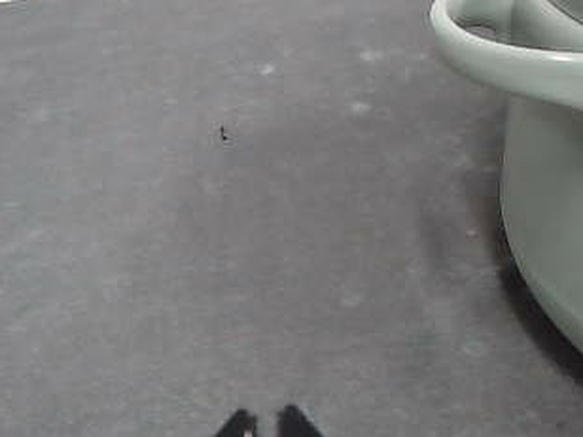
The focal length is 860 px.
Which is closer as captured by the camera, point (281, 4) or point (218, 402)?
point (218, 402)

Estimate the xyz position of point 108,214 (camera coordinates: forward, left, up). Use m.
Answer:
(0.412, 0.088, 0.002)

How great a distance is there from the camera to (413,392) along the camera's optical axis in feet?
0.964

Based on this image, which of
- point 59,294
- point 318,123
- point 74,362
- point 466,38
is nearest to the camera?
point 466,38

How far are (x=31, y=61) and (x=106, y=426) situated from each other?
0.381 m

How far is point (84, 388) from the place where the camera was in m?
0.311

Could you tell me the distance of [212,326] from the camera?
33.3 cm

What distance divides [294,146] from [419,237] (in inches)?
4.31

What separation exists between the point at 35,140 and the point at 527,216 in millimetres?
306

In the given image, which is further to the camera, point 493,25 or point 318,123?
point 318,123

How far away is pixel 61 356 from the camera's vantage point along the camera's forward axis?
1.072ft

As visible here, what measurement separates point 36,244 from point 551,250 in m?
0.235

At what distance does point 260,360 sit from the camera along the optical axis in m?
0.315

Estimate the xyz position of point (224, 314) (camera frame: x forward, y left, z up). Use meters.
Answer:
(0.339, 0.027, -0.038)

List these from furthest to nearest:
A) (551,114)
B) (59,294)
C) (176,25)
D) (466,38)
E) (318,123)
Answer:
(176,25)
(318,123)
(59,294)
(551,114)
(466,38)

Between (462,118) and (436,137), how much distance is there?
0.081 feet

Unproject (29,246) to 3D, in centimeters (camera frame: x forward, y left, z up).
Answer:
(39.5, 12.1, -1.3)

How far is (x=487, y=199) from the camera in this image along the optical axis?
1.287ft

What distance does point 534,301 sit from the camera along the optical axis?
1.076 feet

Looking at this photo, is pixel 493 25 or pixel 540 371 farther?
pixel 540 371

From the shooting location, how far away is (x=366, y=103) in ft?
1.611

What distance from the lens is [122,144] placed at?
47.7 cm

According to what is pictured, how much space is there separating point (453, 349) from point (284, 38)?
337 mm
